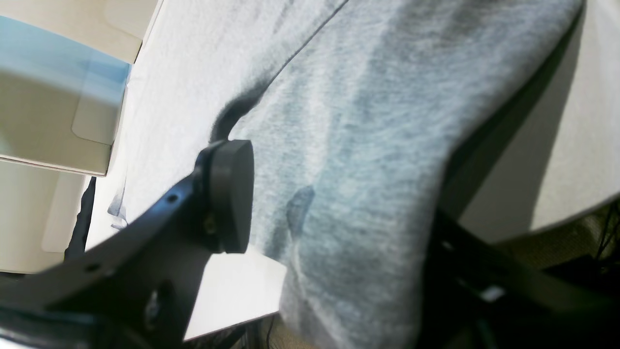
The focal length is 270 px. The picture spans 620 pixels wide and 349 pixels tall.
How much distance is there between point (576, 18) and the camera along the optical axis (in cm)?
7.2

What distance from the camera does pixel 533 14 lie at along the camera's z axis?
2.92 inches

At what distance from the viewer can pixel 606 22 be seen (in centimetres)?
6.7
